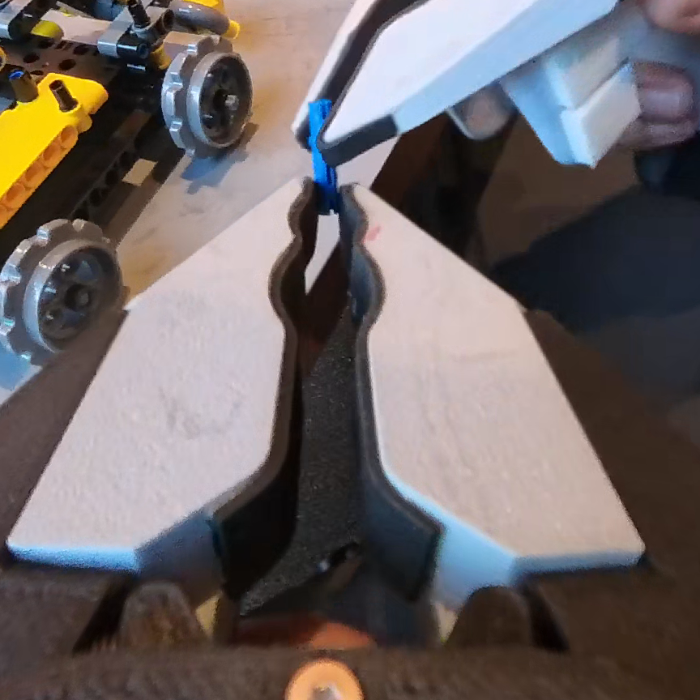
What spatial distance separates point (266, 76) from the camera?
23.6cm

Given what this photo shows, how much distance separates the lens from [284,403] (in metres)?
0.082

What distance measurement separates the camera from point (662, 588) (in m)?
0.067

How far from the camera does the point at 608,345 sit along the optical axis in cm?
27.6

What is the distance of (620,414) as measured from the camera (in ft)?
0.269

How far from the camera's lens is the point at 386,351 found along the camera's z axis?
90mm

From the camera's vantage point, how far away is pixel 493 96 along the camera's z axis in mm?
173

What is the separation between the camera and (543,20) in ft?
0.380

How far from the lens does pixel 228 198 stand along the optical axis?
210 mm
